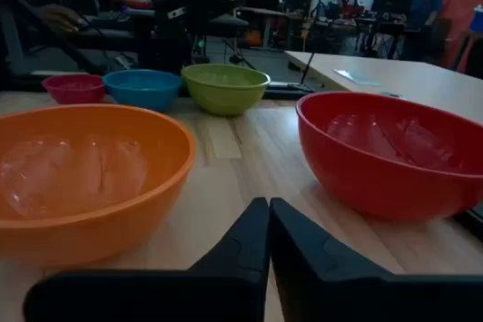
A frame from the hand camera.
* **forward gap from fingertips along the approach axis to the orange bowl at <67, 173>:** 202 mm
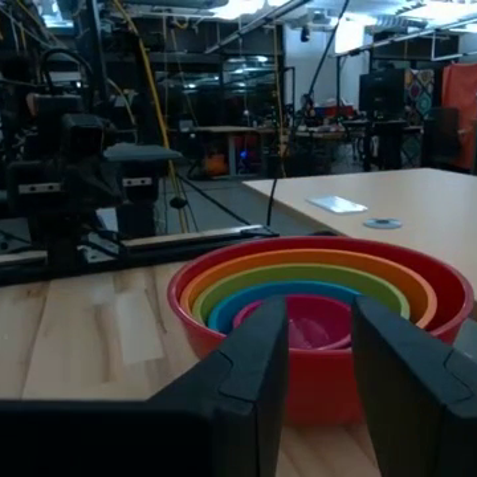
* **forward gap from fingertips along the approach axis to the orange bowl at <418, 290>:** 254 mm
